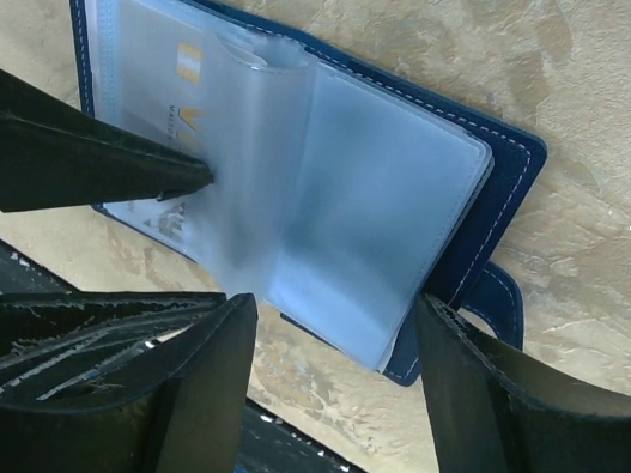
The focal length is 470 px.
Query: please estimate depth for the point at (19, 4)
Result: 18.0cm
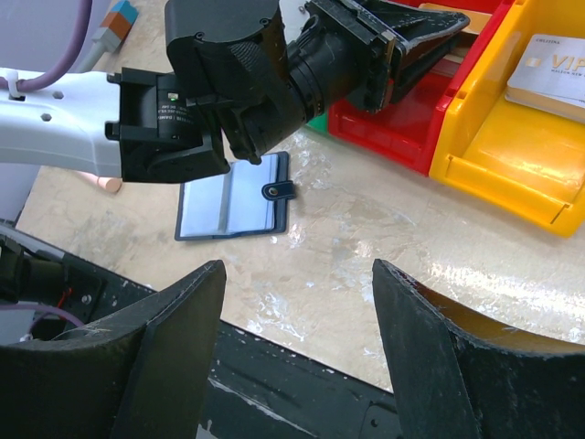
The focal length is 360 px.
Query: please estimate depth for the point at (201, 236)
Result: 45.7cm
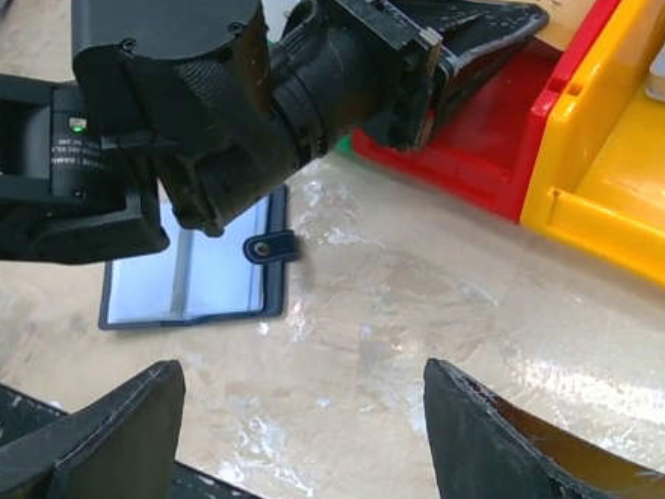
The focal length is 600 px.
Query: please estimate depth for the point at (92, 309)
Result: 48.8cm
